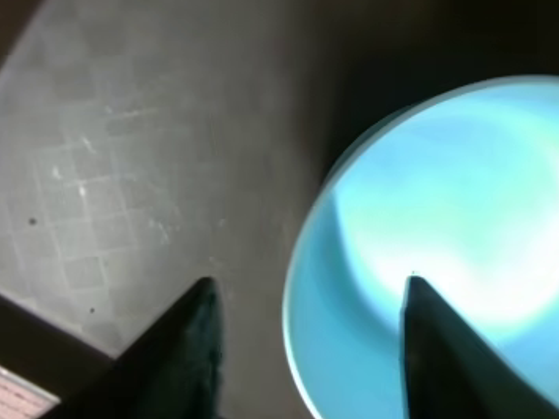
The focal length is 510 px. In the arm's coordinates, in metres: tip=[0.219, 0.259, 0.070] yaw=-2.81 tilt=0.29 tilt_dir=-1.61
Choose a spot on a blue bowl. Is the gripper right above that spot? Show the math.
Blue bowl: pixel (521, 192)
Spot straight below the gripper: (281, 204)
Gap right in the picture ≈ 0.072 m
Gap up in the picture ≈ 0.008 m
Picture right, in the arm's axes = (cos(yaw), sin(yaw)) = (cos(-2.81), sin(-2.81)) = (-0.946, -0.326)
Picture up, in the arm's axes = (-sin(yaw), cos(yaw)) = (0.326, -0.946)
Move = gap right × picture right + gap up × picture up = 0.072 × (-0.946, -0.326) + 0.008 × (0.326, -0.946) = (-0.066, -0.031) m
New position = tip + move = (0.219, 0.259) + (-0.066, -0.031) = (0.153, 0.228) m
Distance to move = √((-0.066)² + (-0.031)²) = 0.073 m
Lined up (within 0.02 m)? 0.073 ≥ 0.02, so no
